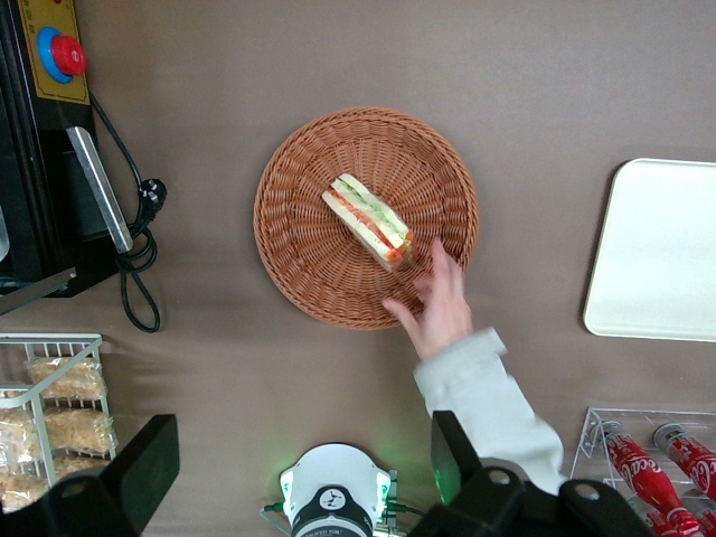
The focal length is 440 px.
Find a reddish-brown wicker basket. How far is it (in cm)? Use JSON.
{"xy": [396, 153], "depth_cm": 58.2}
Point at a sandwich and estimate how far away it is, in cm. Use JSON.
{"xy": [371, 220], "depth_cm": 51.9}
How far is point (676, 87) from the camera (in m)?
0.572
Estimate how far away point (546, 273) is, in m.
0.645
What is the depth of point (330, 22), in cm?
54.9
